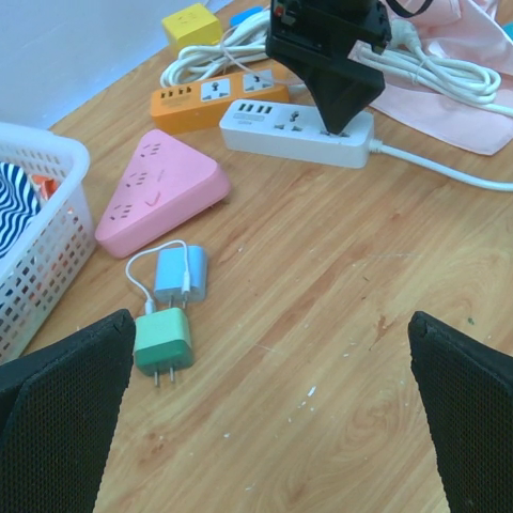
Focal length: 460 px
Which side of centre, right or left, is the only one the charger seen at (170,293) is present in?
Left.
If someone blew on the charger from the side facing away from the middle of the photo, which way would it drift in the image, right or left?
Right.
